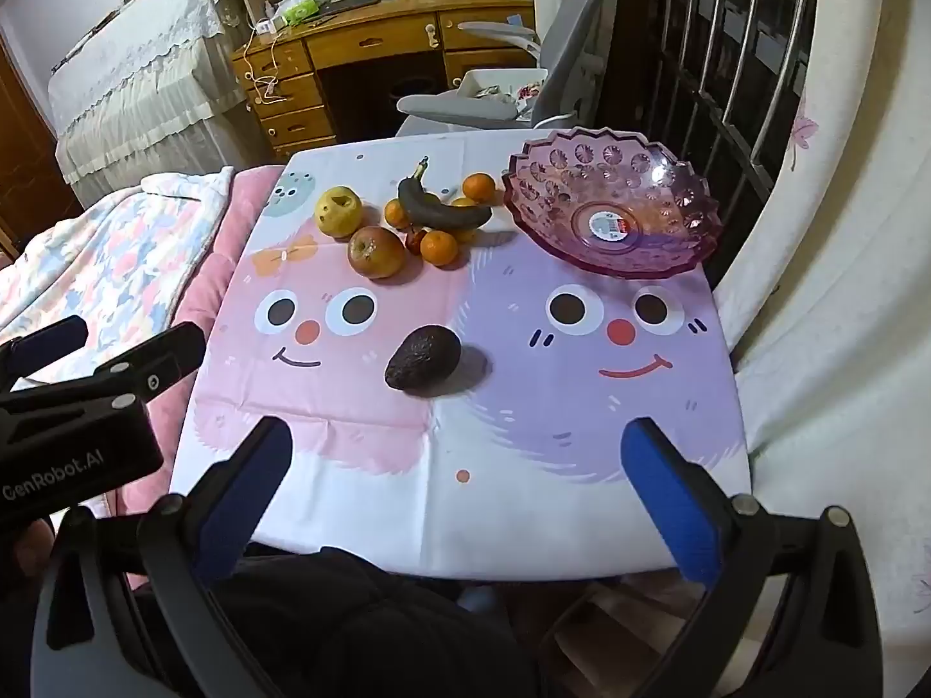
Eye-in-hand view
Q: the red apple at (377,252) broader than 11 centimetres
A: nope
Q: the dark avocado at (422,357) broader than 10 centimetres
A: nope
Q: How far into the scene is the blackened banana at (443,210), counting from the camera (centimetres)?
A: 45.8 centimetres
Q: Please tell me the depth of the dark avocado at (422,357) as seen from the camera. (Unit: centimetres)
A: 36.5 centimetres
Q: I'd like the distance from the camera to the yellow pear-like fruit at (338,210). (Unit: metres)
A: 0.495 metres
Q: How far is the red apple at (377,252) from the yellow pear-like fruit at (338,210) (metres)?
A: 0.104 metres
